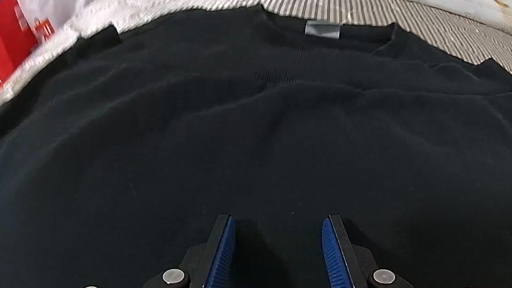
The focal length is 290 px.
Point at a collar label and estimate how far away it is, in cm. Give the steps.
Position in the image: (321, 29)
Opposite edges: (305, 25), (340, 31)
Size in the image = √((340 − 305)² + (31 − 25)²) = 36 px
True size ≈ 3.4 cm
Depth = focal length × true size / size in the image = 290 × 3.4 / 36 = 27.4 cm
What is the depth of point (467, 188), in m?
0.137
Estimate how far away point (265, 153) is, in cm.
16.0
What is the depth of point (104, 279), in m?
0.111
